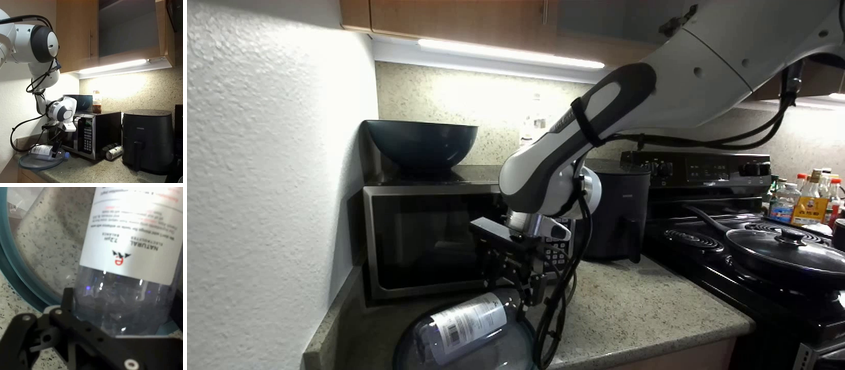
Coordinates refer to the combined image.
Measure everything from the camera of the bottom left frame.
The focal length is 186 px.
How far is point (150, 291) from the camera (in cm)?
12.6
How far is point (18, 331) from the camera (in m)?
0.10
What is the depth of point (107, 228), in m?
0.13
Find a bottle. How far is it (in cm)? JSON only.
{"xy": [134, 238], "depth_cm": 12.0}
